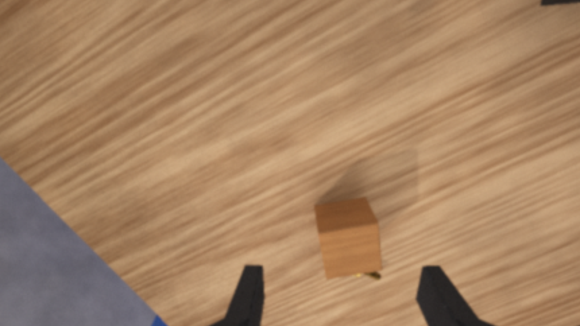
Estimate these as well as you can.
Relative to my fingers, the block near x=348, y=237 is on my right.
Along where the gripper points, the separation between its tips and the block near x=348, y=237 is 6.5 centimeters.
The sideways and vertical offset from the gripper's axis to the spot at x=145, y=59 is 10.7 centimeters to the left and 8.0 centimeters up.
